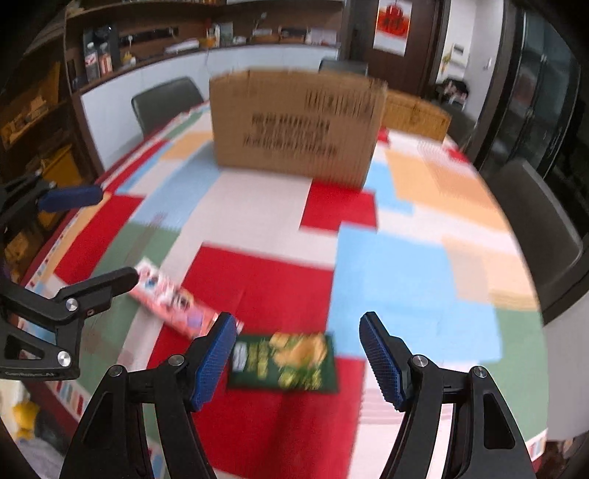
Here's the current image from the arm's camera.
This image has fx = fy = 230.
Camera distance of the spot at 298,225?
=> That's 27.0 cm.
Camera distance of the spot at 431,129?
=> That's 49.4 cm.
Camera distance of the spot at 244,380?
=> That's 15.3 cm.
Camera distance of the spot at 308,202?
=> That's 29.8 cm.
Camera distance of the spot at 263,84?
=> That's 22.0 cm.
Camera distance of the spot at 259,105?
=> That's 24.5 cm.
